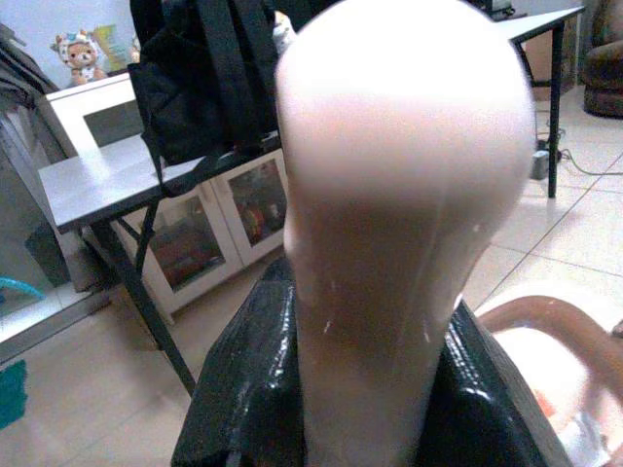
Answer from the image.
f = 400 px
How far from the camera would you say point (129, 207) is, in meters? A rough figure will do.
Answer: 0.64 m.
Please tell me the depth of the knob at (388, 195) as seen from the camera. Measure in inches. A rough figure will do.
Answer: 2 in.
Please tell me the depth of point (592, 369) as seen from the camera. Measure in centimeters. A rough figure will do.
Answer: 54 cm.
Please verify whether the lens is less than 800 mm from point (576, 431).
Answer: Yes.
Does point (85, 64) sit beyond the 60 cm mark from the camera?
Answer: Yes.
